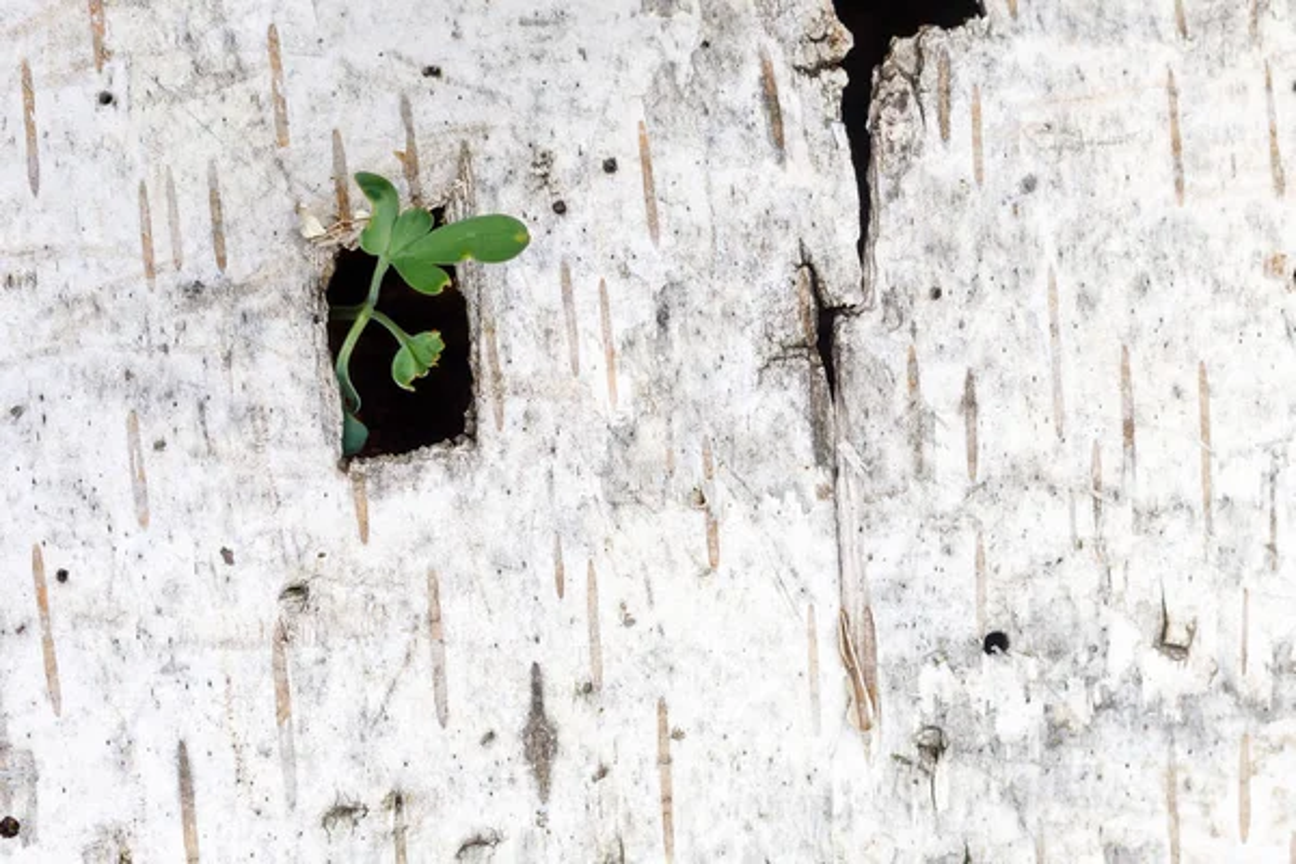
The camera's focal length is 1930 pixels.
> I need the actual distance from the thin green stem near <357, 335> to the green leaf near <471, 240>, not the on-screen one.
0.038 metres
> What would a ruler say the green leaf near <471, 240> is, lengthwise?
0.030 metres
